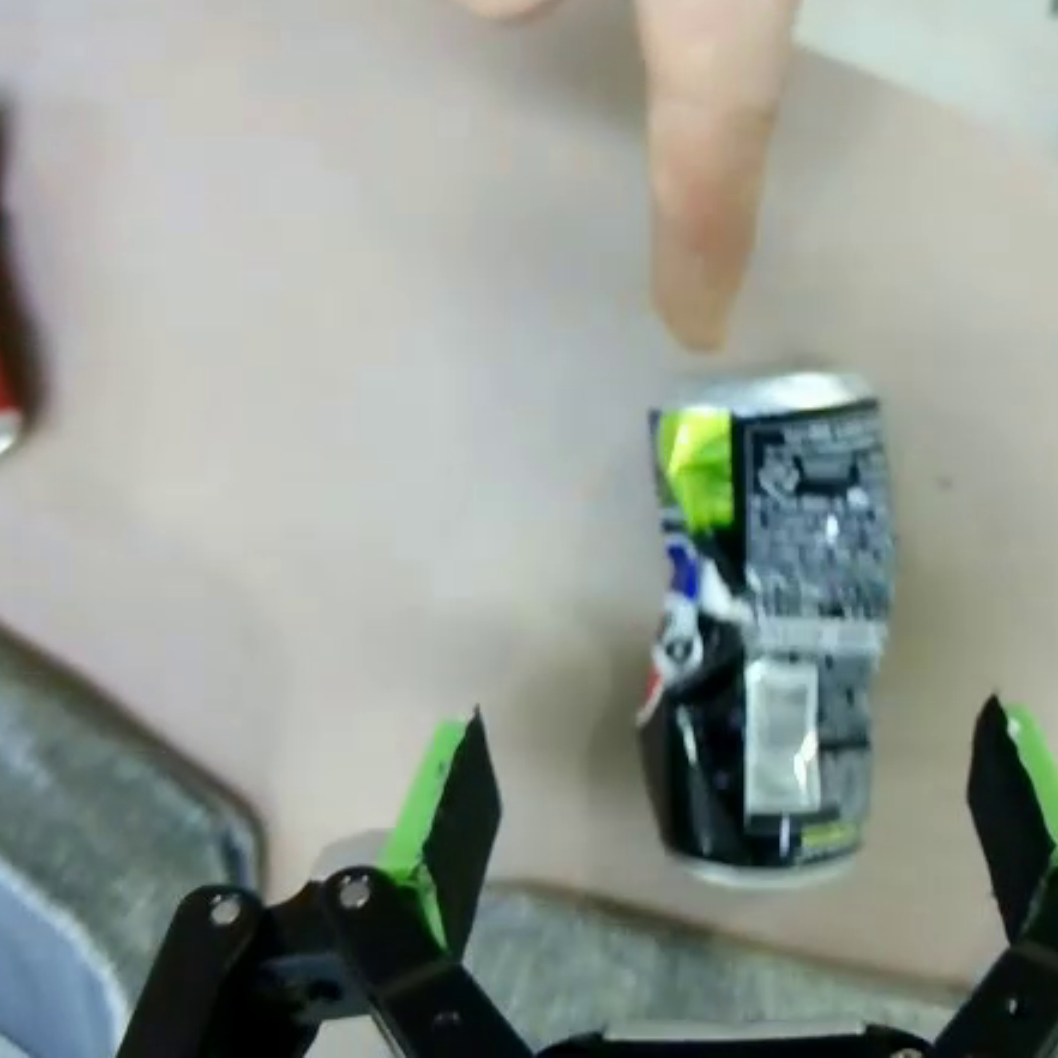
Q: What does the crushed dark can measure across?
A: 5 centimeters
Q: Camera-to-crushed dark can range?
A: 18 centimeters
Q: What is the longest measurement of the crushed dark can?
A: 11 centimeters
